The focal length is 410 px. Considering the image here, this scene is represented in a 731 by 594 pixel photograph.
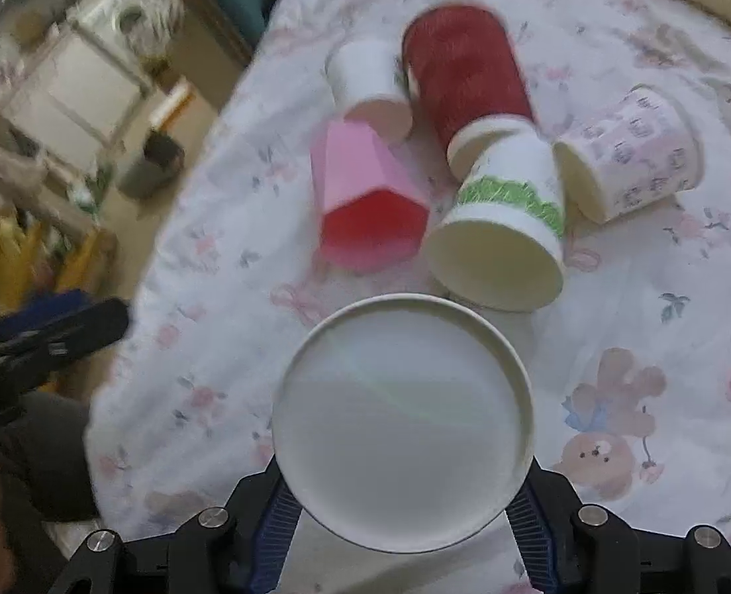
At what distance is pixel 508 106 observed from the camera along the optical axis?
211 millimetres

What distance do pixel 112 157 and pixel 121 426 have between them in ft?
7.748

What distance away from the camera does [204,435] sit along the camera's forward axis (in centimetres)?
24.8

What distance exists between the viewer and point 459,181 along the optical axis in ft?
0.862

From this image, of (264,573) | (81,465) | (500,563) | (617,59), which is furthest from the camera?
(81,465)

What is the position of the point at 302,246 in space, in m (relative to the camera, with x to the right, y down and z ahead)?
(-0.046, -0.037, 0.292)

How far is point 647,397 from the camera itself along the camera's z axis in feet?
0.532

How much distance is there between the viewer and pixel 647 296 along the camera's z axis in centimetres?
18.3

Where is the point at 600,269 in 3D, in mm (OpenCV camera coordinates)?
(130, -18, 200)

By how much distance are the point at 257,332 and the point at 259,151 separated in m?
0.179

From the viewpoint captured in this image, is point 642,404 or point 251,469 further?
point 251,469

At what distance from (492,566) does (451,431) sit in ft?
0.421

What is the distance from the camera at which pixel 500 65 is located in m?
0.221

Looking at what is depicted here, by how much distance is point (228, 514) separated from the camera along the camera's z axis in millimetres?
78

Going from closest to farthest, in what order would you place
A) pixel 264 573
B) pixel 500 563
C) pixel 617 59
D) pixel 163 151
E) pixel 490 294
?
pixel 264 573 → pixel 500 563 → pixel 490 294 → pixel 617 59 → pixel 163 151

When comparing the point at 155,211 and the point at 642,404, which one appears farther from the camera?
the point at 155,211

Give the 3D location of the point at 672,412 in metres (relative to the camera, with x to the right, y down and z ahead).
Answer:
(0.151, 0.054, 0.153)

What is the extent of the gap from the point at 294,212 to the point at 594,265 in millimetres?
218

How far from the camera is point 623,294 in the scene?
18.9 cm

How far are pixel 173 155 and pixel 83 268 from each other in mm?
535

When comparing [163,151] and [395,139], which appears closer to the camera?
[395,139]

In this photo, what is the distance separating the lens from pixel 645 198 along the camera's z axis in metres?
0.178
